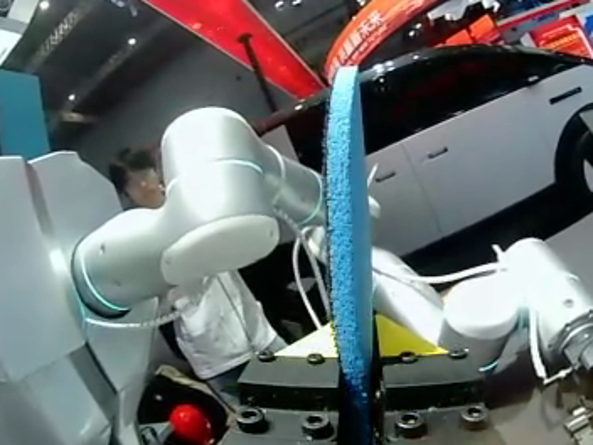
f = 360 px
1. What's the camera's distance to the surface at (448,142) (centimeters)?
Roughly 236.7 cm from the viewpoint.
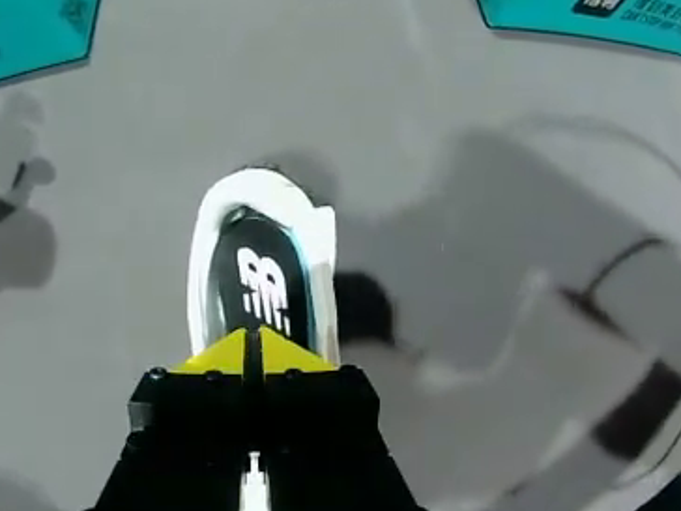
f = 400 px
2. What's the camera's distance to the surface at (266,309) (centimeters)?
Roughly 23.2 cm from the viewpoint.
